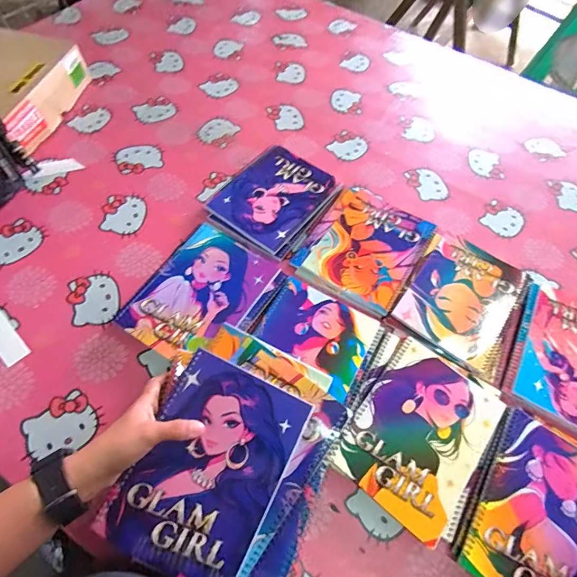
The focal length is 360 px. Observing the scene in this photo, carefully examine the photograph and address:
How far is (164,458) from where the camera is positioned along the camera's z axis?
37.5 cm

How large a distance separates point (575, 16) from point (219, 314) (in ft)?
8.586

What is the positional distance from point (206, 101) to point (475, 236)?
1.964 ft

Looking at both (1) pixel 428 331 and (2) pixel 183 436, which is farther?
(1) pixel 428 331

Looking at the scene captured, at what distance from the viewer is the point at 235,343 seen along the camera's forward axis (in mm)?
430

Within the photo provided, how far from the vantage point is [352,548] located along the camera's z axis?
15.90 inches

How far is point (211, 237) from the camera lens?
573 millimetres

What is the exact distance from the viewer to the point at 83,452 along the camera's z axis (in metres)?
0.348

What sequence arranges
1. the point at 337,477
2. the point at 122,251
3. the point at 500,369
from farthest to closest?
the point at 122,251 > the point at 500,369 > the point at 337,477

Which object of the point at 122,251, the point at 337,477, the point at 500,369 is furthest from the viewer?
the point at 122,251

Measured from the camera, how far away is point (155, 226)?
0.590m

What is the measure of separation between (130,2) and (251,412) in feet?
3.562

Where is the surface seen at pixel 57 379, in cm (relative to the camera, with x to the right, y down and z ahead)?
(-29.9, 11.8, 46.6)

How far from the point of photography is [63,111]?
0.695 metres

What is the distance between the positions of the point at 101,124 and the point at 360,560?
825 mm

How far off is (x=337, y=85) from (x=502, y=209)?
1.479 feet

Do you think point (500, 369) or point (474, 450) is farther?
point (500, 369)

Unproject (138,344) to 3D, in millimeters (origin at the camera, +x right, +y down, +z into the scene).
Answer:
(-207, 77, 496)

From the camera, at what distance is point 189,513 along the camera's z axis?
35.8cm

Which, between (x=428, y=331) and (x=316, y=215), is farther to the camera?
(x=316, y=215)

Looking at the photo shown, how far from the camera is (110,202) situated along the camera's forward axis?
607 mm

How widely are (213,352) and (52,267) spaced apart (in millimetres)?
311

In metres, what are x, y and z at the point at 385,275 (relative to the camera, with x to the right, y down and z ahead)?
(0.149, -0.020, 0.556)
